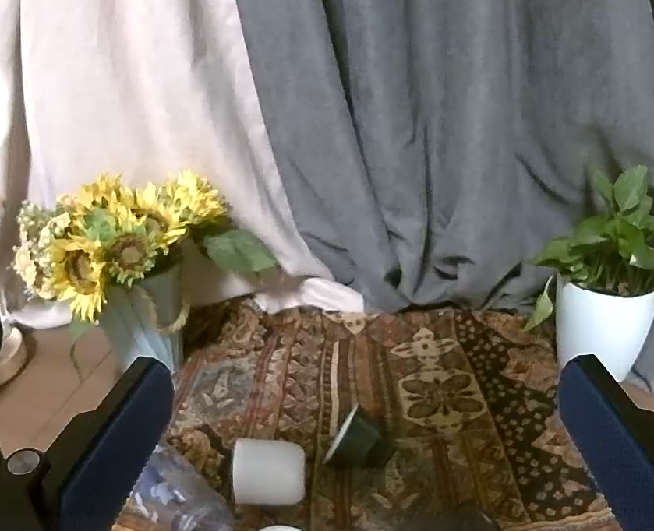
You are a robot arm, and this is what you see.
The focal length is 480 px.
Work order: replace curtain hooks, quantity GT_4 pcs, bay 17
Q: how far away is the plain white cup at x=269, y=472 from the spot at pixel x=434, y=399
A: 247 millimeters
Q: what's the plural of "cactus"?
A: Cacti or cactuses
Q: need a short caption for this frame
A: Cups on a patterned rug between potted plants
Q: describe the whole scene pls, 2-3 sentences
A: A patterned rug lies on the floor in front of pale and grey curtains, with a white cup and a dark green cup tipped over on it. Sunflowers in a bucket-like container stand on the left and a leafy plant in a white pot on the right. Two dark gripper fingers show at the sides, and there's some clear plastic near the bottom left.
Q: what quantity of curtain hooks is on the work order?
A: The work order lists GT_4 pcs of curtain hooks.
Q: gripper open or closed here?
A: Open
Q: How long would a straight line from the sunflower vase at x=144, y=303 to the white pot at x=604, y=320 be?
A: 549 millimeters
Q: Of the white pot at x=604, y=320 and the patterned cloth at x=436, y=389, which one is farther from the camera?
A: the patterned cloth
